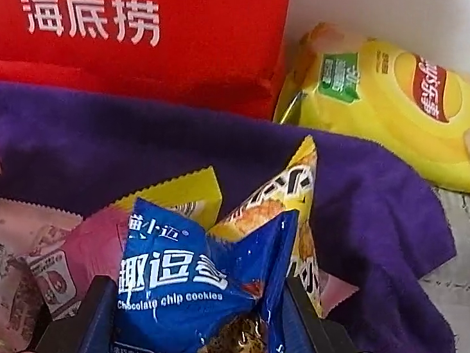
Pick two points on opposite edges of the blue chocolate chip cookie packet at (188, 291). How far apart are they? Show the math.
Real span: about 4.5 cm
Edges: (118, 283), (280, 302)
Span in the image = sqrt((280 - 118)^2 + (302 - 283)^2) = 163 px
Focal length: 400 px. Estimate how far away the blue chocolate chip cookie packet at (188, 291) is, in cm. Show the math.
Distance = focal length * real span / span in the image = 400 * 4.5 / 163 = 11.0 cm
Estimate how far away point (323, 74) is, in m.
0.237
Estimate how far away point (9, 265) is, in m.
0.183
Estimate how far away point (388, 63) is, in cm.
24.6
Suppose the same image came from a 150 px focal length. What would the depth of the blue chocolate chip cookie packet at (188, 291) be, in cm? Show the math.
Distance = focal length * real span / span in the image = 150 * 4.5 / 163 = 4.1 cm
